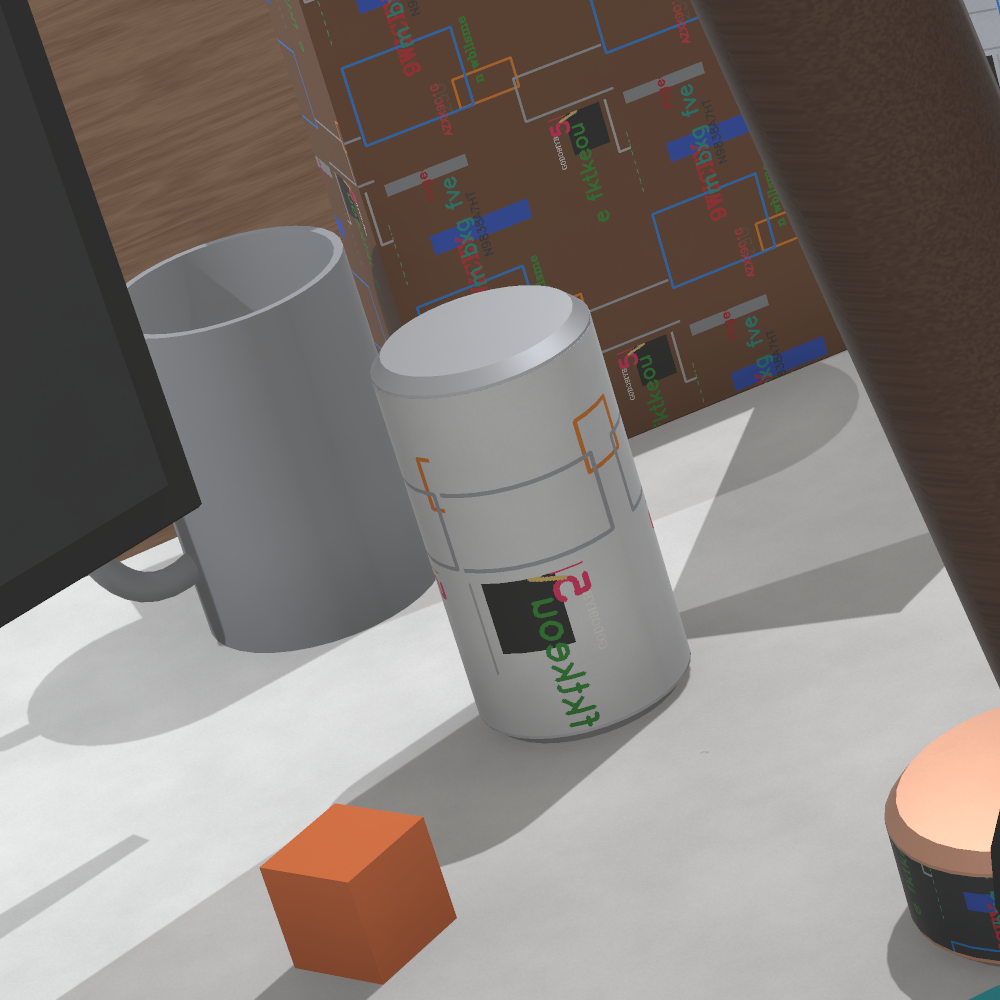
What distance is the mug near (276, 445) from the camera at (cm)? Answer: Measured from the camera, the mug near (276, 445) is 127 centimetres away.
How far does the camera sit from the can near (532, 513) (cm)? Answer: From where the picture was taken, the can near (532, 513) is about 116 centimetres away.
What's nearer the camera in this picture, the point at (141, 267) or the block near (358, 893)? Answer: Comparing how far the point at (141, 267) and the block near (358, 893) are from the camera, the nearer is the block near (358, 893).
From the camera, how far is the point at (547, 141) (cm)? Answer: The point at (547, 141) has a depth from the camera of 134 centimetres.
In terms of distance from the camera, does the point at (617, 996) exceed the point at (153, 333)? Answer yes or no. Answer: No
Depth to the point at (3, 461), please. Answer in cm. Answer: In camera coordinates, the point at (3, 461) has a depth of 116 centimetres.
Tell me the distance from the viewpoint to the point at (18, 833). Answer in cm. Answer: From the lens, the point at (18, 833) is about 124 centimetres away.
